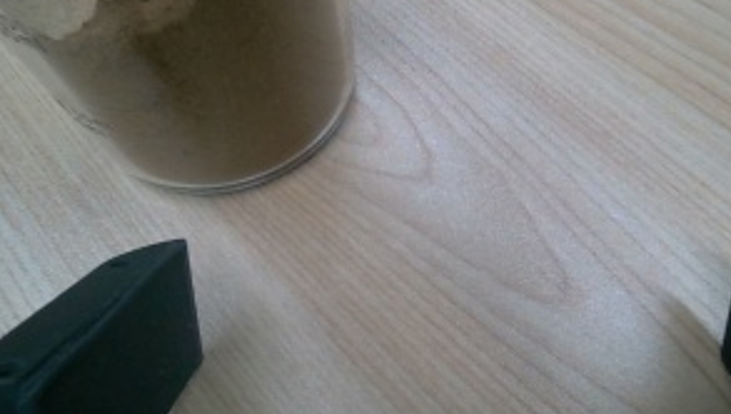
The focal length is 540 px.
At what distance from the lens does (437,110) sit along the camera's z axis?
0.139m

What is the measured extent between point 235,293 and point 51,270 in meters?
0.041

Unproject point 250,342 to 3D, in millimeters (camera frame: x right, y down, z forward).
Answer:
(-23, 28, 113)

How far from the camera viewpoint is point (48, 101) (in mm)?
145

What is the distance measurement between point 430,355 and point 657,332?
0.049m

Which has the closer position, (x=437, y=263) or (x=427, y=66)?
(x=437, y=263)

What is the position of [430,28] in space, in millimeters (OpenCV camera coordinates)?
(19, -50, 152)

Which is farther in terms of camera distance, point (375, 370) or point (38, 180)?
point (38, 180)

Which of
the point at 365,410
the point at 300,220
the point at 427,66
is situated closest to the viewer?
the point at 365,410

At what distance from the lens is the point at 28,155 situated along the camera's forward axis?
0.137m

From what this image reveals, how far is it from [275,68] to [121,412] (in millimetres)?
65

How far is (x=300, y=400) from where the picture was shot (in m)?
0.107

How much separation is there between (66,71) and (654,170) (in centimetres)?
12.6

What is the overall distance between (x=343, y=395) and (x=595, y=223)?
68 mm

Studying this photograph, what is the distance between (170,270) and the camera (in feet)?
0.266

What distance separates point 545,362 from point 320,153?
0.071 m

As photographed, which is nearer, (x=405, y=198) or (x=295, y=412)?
(x=295, y=412)

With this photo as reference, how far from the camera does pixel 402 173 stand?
13.1cm

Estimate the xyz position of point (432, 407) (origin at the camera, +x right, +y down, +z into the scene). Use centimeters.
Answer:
(1.3, 3.9, 10.5)

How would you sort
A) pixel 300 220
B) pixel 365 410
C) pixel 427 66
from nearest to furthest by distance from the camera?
pixel 365 410, pixel 300 220, pixel 427 66

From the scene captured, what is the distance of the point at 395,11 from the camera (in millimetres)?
156

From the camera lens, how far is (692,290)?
11.3cm

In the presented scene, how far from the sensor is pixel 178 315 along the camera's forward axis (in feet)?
0.274
